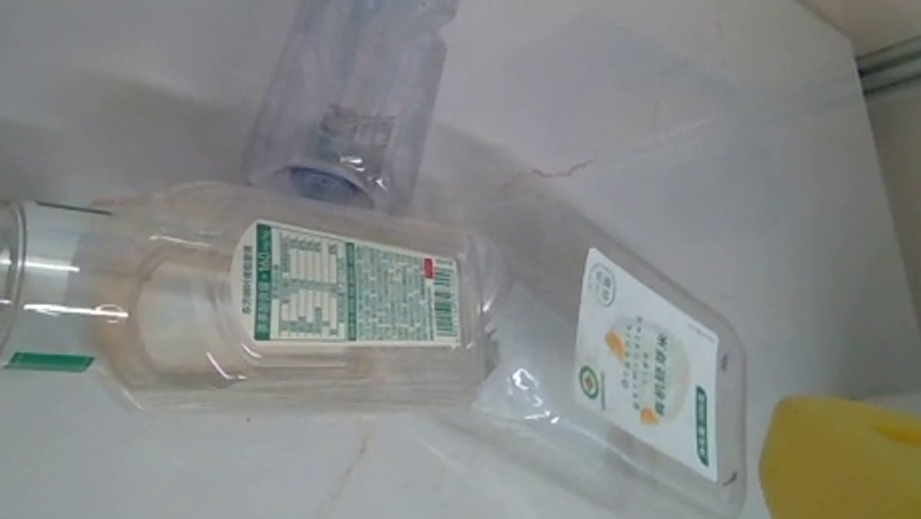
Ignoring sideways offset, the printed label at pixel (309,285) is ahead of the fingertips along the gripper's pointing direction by 9.8 centimetres.
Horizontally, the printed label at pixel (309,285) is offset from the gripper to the left.
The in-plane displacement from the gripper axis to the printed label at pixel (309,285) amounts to 1.4 centimetres left and 4.8 centimetres down.
